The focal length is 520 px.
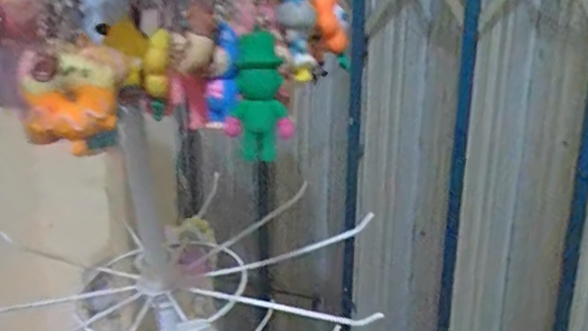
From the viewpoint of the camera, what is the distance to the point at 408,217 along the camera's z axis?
2.887 ft

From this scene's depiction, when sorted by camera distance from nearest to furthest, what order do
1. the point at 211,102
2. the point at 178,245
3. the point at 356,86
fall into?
1. the point at 211,102
2. the point at 178,245
3. the point at 356,86

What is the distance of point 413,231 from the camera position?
2.884ft

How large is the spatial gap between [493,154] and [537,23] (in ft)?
0.647

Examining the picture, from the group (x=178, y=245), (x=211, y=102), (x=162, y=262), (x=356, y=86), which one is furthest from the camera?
(x=356, y=86)

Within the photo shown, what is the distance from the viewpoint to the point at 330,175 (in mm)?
938

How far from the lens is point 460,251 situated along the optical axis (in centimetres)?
82.3

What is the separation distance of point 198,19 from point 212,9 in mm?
11

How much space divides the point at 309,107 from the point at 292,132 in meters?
0.053

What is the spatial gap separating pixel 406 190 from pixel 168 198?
43.2 centimetres

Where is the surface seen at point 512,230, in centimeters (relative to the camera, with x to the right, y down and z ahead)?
(34.7, 10.2, 82.1)

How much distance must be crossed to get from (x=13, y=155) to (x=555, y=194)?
70.4 centimetres

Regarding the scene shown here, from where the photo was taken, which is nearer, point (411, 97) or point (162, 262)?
point (162, 262)

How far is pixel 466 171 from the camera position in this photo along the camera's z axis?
779mm

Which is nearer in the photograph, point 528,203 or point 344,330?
point 528,203

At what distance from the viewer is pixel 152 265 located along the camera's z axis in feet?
1.412

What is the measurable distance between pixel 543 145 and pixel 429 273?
0.301m

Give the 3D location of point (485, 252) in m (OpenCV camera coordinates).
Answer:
(0.308, 0.139, 0.829)

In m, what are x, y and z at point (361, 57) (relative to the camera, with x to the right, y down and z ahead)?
(0.100, -0.159, 0.764)

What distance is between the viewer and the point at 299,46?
11.02 inches

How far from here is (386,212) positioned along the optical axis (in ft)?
2.825

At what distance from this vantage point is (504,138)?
2.547 ft

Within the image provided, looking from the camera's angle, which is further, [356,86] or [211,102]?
[356,86]
